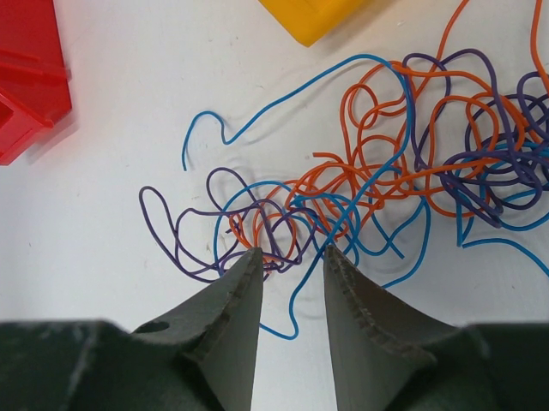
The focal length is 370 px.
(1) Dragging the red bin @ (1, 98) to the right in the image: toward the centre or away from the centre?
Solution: toward the centre
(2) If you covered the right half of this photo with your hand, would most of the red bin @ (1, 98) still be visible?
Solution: yes
